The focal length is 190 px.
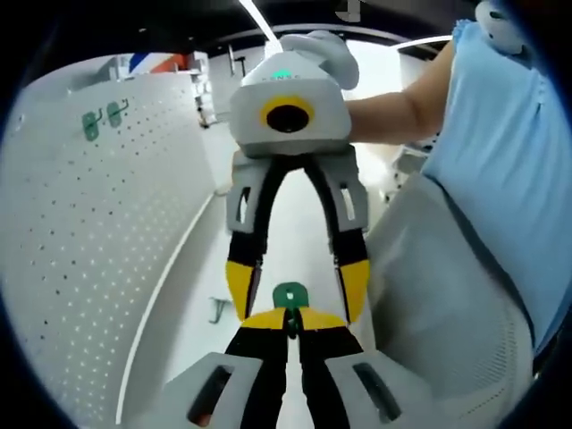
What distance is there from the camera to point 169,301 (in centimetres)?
27.4

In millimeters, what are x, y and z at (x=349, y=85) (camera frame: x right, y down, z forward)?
(38, -83, 92)

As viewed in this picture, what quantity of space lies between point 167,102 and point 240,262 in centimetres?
39.3

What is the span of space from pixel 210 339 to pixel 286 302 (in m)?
0.199

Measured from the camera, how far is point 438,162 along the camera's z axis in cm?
18.8

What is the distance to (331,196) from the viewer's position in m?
0.130

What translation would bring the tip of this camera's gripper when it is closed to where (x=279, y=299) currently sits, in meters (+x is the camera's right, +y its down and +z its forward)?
(-0.004, 0.005, -0.002)

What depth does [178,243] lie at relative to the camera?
375 mm

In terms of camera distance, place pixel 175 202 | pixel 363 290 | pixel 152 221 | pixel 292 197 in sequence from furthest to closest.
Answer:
pixel 292 197 > pixel 175 202 > pixel 152 221 > pixel 363 290

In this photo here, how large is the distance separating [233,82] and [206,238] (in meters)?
4.803

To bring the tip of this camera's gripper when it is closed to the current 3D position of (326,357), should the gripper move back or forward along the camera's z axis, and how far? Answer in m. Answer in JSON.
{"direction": "back", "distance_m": 0.069}

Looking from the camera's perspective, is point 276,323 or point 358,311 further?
point 358,311

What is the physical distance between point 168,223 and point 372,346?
427mm

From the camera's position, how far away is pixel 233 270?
12.6 cm

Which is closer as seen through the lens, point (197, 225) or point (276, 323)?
point (276, 323)

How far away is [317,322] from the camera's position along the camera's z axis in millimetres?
84

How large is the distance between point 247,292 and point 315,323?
0.190 ft

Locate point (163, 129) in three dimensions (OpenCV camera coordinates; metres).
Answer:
(-0.257, -0.184, 0.294)

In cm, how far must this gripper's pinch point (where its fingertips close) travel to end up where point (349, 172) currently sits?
9.5

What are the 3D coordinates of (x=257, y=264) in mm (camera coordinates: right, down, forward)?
(-21, 32, 128)

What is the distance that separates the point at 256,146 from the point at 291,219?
0.313 metres

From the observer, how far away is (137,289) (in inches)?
9.21

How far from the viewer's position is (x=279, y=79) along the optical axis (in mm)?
73

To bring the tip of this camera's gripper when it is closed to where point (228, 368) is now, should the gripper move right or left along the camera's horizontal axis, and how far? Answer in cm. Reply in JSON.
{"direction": "left", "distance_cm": 1.8}

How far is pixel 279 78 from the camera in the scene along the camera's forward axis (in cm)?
7.4

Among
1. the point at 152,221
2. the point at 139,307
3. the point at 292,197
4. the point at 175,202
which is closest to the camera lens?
the point at 139,307

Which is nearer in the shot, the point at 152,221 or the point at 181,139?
the point at 152,221
